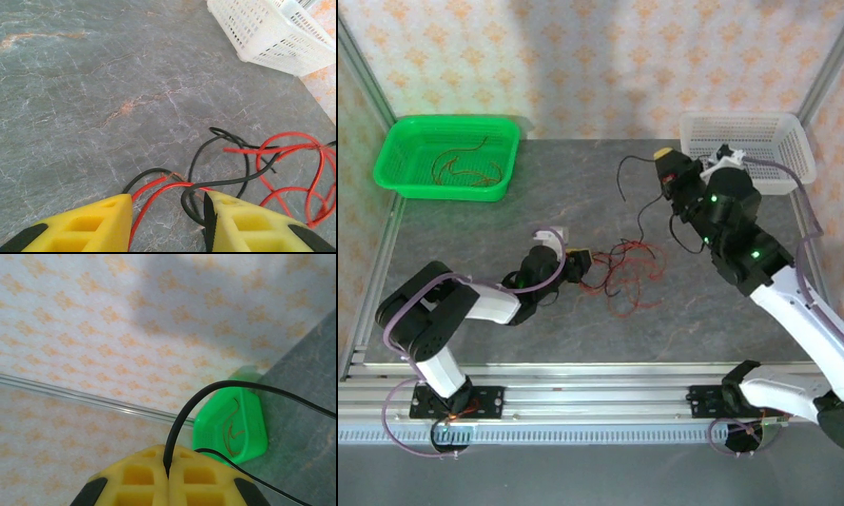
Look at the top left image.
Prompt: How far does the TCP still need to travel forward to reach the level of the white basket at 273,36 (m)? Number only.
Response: 0.31

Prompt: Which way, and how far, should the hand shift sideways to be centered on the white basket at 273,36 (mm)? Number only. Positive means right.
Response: 178

